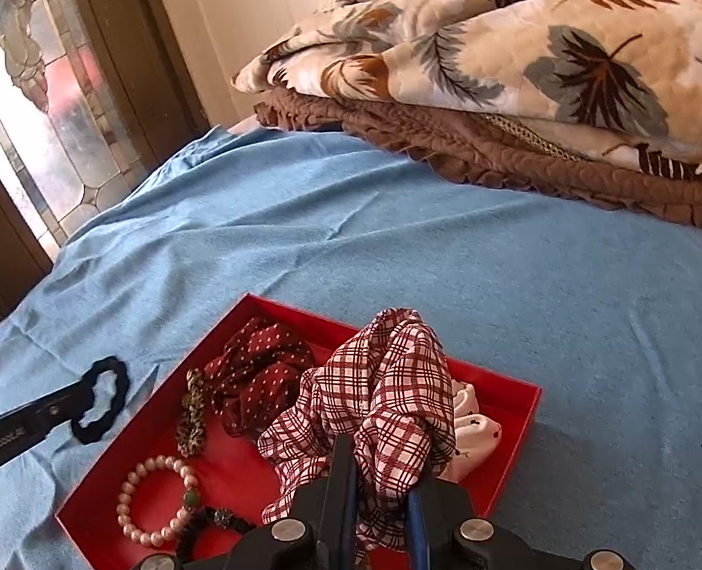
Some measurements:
Which is the closer of the two, the blue sheet near column 657, row 377 or the folded leaf-print blanket near column 588, row 51?
1) the folded leaf-print blanket 2) the blue sheet
-> 2
For this image, determine the depth of the spot at column 106, row 262.
1) 53.8 centimeters 2) 30.6 centimeters 3) 166.1 centimeters 4) 94.5 centimeters
-> 1
Which is closer to where the photo was taken from, the white spotted scrunchie near column 474, row 432 or the dark red dotted scrunchie near column 262, row 370?
1) the dark red dotted scrunchie 2) the white spotted scrunchie
-> 2
what depth is the spot at column 70, row 288 at
1) 49.8 centimeters 2) 34.0 centimeters 3) 23.2 centimeters 4) 72.9 centimeters
-> 1
What's the distance to the red-and-white plaid scrunchie near column 387, row 390 from the camera position?
1) 19.5 centimeters 2) 11.6 centimeters
-> 2
Calculate the distance from the red-and-white plaid scrunchie near column 387, row 390 to the spot at column 685, row 190.
1) 93.2 centimeters 2) 41.1 centimeters 3) 61.9 centimeters
-> 2
How far is it from the white spotted scrunchie near column 474, row 432 over to the folded leaf-print blanket near column 588, row 51?
1) 94.1 centimeters 2) 35.3 centimeters 3) 153.8 centimeters 4) 57.6 centimeters
-> 2
